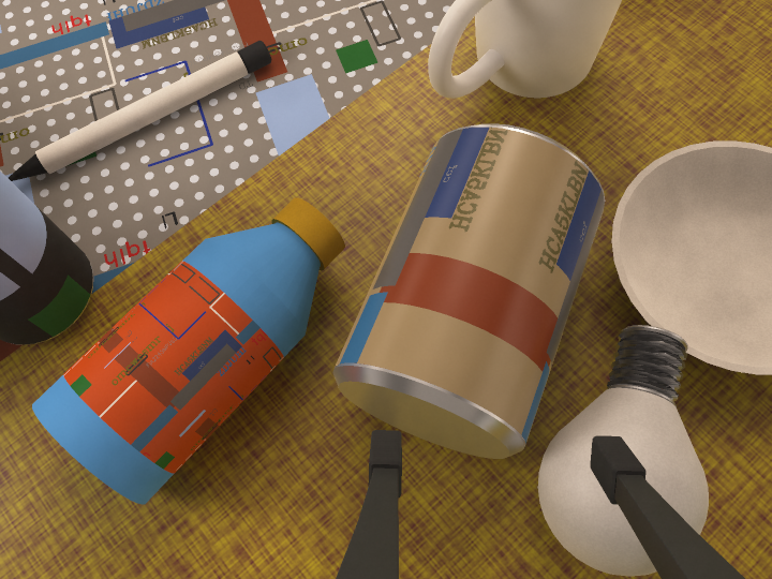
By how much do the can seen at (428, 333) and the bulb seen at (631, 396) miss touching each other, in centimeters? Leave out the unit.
0.8
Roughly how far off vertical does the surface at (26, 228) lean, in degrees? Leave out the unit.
0
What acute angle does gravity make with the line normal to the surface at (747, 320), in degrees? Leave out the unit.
0
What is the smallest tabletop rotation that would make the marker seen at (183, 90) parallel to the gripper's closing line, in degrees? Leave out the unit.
32
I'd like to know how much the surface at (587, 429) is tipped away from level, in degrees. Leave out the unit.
52
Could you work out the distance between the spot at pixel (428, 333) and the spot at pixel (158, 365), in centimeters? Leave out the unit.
9.8
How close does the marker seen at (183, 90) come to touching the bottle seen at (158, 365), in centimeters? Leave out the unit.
9.7
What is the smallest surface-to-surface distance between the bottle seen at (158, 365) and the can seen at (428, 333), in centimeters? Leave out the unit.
2.1
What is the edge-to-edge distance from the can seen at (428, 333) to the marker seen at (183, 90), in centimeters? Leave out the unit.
11.9
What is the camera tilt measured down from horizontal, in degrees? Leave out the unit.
67
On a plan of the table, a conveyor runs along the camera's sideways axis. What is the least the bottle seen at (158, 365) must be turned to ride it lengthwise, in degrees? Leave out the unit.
49
